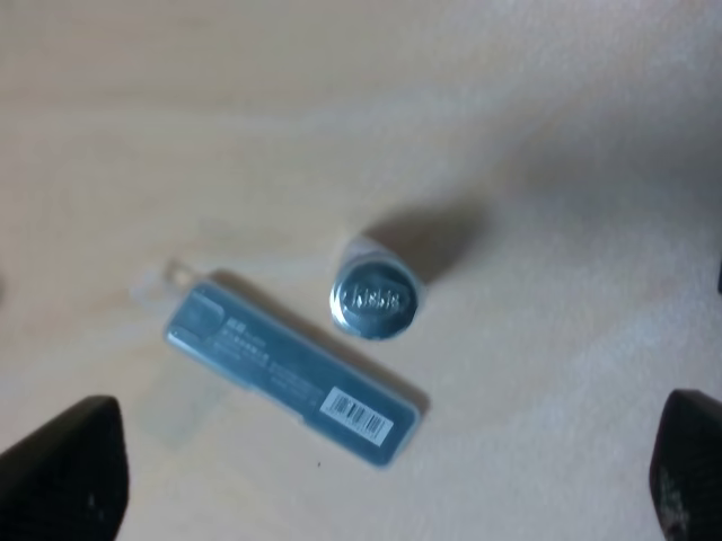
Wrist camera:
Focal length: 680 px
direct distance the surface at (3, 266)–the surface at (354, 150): 6.6 inches
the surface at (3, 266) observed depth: 12.4 inches
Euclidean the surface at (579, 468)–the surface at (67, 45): 12.0 inches
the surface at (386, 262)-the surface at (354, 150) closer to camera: the surface at (386, 262)
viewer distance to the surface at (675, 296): 12.7 inches
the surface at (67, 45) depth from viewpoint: 11.9 inches
